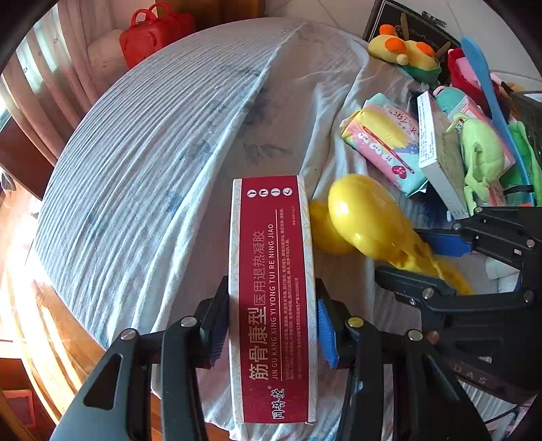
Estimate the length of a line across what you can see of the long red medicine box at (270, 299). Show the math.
True size ≈ 4.2 cm
Endpoints: (229, 300), (315, 299)
Size in the image = √((315 − 229)² + (300 − 299)²) = 86 px
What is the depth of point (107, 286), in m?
0.116
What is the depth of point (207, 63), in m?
0.223
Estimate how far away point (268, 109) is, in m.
0.182
